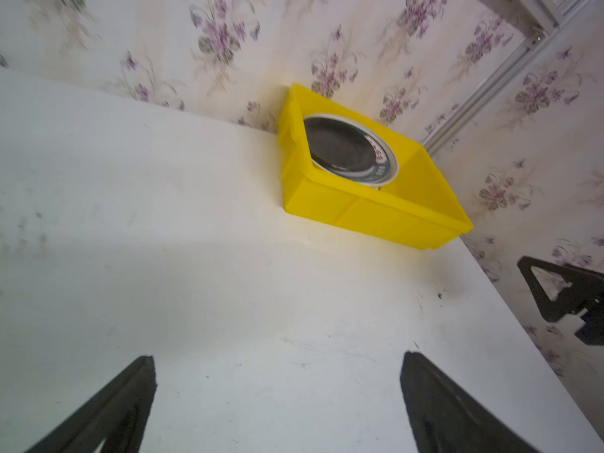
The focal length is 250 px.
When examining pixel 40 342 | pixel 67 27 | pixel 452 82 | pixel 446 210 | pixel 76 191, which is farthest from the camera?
pixel 452 82

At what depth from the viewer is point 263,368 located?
26.7 centimetres

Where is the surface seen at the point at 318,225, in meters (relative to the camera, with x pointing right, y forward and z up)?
(0.026, 0.441, 0.002)

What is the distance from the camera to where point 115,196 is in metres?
0.288

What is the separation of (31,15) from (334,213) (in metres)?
0.492

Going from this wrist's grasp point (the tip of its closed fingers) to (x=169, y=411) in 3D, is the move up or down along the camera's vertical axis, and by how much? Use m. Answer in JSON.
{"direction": "down", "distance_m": 0.099}

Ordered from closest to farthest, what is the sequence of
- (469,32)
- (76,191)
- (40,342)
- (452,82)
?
(40,342), (76,191), (469,32), (452,82)

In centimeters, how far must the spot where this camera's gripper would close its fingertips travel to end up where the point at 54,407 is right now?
21.1

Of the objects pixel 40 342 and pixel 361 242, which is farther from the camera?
pixel 361 242

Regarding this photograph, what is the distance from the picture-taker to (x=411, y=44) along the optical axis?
21.94 inches

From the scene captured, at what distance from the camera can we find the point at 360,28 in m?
0.496

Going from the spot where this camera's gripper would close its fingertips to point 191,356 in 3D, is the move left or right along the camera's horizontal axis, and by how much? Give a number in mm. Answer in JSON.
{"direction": "left", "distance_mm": 100}

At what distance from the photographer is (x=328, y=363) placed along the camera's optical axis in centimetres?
30.6

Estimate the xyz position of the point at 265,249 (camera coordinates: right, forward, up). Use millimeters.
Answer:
(-53, 355, -30)

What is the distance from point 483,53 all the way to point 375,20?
0.319 metres

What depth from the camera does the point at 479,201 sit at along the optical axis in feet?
2.411

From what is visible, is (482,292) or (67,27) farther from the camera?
(482,292)

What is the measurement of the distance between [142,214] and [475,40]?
0.754 metres

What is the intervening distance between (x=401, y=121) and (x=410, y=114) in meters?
0.026

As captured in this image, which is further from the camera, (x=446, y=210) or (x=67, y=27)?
(x=446, y=210)

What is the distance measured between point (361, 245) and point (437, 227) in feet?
0.476

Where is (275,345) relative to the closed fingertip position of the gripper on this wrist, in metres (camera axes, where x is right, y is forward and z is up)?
(-0.023, 0.192, -0.076)

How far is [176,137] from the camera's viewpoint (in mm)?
392

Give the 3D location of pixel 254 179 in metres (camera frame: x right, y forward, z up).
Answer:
(-0.083, 0.426, 0.075)

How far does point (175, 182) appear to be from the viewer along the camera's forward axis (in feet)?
1.125

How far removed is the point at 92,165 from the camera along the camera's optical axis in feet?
0.967

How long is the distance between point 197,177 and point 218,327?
20.7 cm
